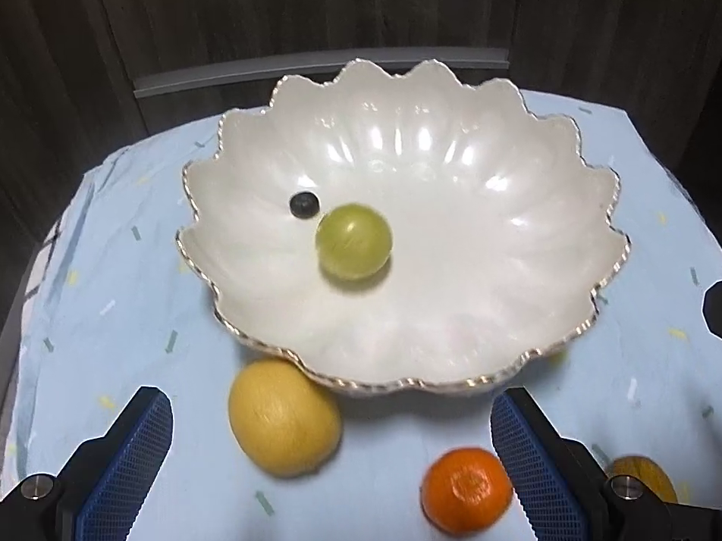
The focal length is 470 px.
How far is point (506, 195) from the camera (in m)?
0.34
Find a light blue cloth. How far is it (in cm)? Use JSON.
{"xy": [125, 299], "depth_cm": 31.1}
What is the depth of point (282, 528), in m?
0.22
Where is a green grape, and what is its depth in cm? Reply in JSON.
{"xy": [354, 242], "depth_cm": 28.8}
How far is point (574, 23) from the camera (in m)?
0.57
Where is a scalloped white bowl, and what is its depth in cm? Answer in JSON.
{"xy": [527, 239], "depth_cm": 31.4}
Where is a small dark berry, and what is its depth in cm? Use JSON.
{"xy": [305, 204], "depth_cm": 33.7}
